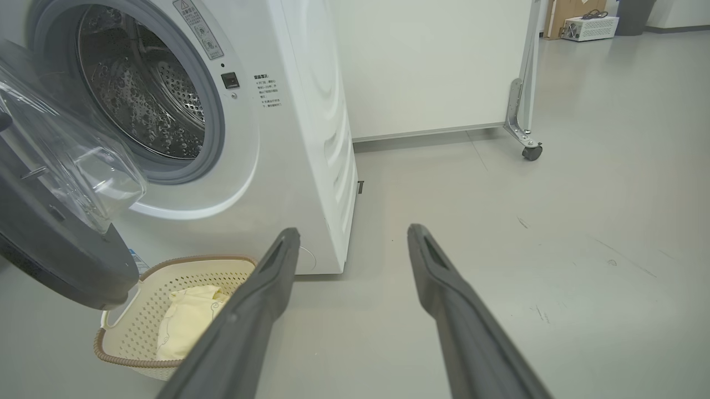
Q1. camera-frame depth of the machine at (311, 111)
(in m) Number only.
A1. 0.469

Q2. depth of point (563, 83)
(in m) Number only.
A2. 1.438

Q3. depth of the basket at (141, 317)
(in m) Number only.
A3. 0.551

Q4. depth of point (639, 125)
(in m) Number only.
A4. 0.983

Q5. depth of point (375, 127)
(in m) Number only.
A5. 1.069

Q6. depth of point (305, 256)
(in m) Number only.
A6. 0.604

